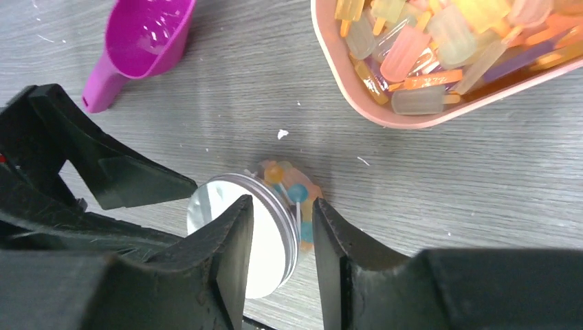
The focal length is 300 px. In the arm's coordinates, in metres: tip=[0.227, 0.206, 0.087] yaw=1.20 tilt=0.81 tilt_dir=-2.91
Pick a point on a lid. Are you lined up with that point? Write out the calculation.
Lid: at (276, 232)
Where the gripper would land if lowered vertically: (338, 172)
Offset right in the image ≈ -0.011 m
Offset up in the image ≈ -0.021 m
Image right, in the arm's axes = (cos(yaw), sin(yaw)) = (cos(1.20), sin(1.20)) = (0.362, 0.932)
Image up, in the arm's axes = (-sin(yaw), cos(yaw)) = (-0.932, 0.362)
Move = offset right × image right + offset up × image up = -0.011 × (0.362, 0.932) + (-0.021) × (-0.932, 0.362) = (0.016, -0.018) m
Target = tip + move = (0.227, 0.206) + (0.016, -0.018) = (0.243, 0.188) m
Distance to move = √(0.016² + (-0.018)²) = 0.024 m
Lined up (within 0.02 m)? 0.024 ≥ 0.02, so no
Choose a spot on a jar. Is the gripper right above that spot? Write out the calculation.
Jar: at (284, 192)
Where the gripper would land if lowered vertically: (338, 172)
Offset right in the image ≈ -0.022 m
Offset up in the image ≈ -0.009 m
Image right, in the arm's axes = (cos(yaw), sin(yaw)) = (cos(1.20), sin(1.20)) = (0.362, 0.932)
Image up, in the arm's axes = (-sin(yaw), cos(yaw)) = (-0.932, 0.362)
Move = offset right × image right + offset up × image up = -0.022 × (0.362, 0.932) + (-0.009) × (-0.932, 0.362) = (0.000, -0.024) m
Target = tip + move = (0.227, 0.206) + (0.000, -0.024) = (0.227, 0.182) m
Distance to move = √(0.000² + (-0.024)²) = 0.024 m
Lined up (within 0.02 m)? 0.024 ≥ 0.02, so no
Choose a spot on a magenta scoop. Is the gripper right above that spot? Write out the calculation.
Magenta scoop: at (148, 24)
Where the gripper would land if lowered vertically: (338, 172)
Offset right in the image ≈ -0.156 m
Offset up in the image ≈ 0.111 m
Image right, in the arm's axes = (cos(yaw), sin(yaw)) = (cos(1.20), sin(1.20)) = (0.362, 0.932)
Image up, in the arm's axes = (-sin(yaw), cos(yaw)) = (-0.932, 0.362)
Move = offset right × image right + offset up × image up = -0.156 × (0.362, 0.932) + 0.111 × (-0.932, 0.362) = (-0.160, -0.105) m
Target = tip + move = (0.227, 0.206) + (-0.160, -0.105) = (0.067, 0.101) m
Distance to move = √((-0.160)² + (-0.105)²) = 0.191 m
Lined up (within 0.02 m)? 0.191 ≥ 0.02, so no
